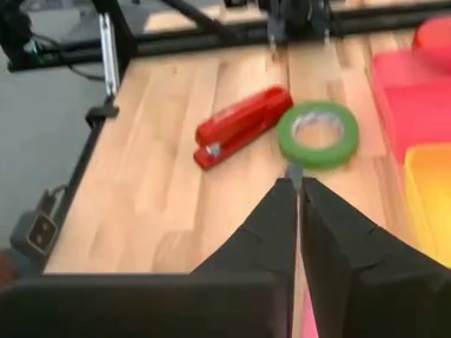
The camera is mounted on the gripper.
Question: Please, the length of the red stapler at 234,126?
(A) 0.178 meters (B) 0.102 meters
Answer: A

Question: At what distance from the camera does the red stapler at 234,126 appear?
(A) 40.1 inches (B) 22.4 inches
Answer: B

